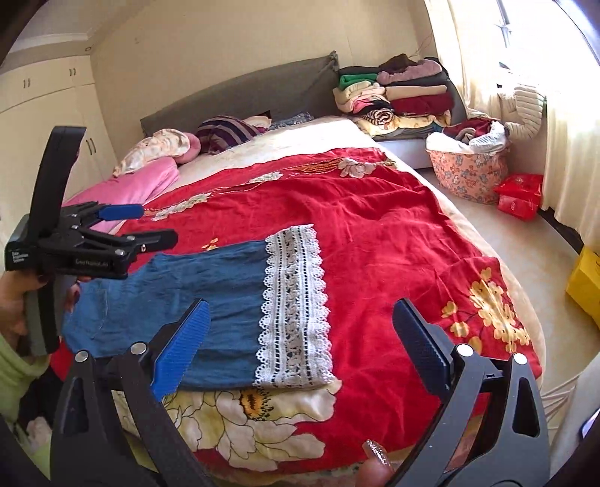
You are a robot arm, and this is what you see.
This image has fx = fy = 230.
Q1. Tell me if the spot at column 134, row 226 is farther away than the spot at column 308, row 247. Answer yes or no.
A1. yes

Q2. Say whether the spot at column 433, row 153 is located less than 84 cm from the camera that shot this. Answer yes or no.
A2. no

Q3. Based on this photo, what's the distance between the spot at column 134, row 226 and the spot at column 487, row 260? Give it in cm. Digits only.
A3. 83.1

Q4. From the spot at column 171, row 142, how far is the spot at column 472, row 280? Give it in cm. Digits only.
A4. 170.0

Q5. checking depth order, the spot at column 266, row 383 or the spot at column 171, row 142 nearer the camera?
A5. spot at column 266, row 383

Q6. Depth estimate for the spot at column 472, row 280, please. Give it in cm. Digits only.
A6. 18.4

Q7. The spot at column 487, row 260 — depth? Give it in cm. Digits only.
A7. 18.9

